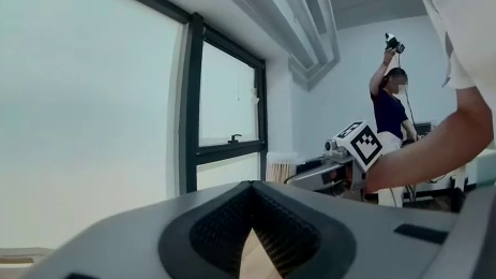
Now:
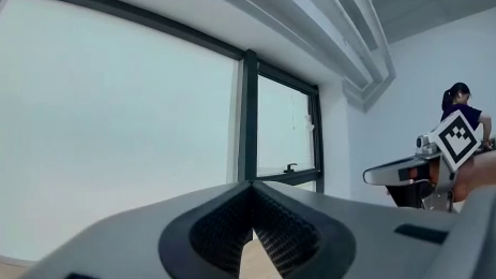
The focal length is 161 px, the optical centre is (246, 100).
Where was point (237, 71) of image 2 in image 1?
[181, 35]
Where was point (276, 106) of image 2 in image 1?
[221, 76]
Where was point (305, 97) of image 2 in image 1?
[252, 70]
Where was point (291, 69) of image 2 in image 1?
[240, 40]
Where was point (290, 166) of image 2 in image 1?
[235, 137]
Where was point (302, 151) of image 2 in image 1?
[247, 123]
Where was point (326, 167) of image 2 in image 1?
[270, 140]
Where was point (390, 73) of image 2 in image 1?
[335, 56]
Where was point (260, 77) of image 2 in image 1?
[206, 44]
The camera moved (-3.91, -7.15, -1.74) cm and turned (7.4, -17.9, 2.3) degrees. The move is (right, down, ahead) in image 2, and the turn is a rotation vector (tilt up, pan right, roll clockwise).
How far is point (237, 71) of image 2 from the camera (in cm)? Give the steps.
Match in image 1: (181, 35)
Lens distortion: small
Corrected for the turn = (181, 35) rotated by (-7.4, 17.9, -2.3) degrees = (234, 63)
Shift in y = 63 - 71 = -8 px, too small to triangulate
Depth by eye ~ 113.0 cm
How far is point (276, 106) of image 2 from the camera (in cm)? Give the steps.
Match in image 1: (221, 76)
Lens distortion: small
Corrected for the turn = (221, 76) rotated by (-7.4, 17.9, -2.3) degrees = (271, 97)
Shift in y = 97 - 106 = -9 px, too small to triangulate
Depth by eye ~ 128.2 cm
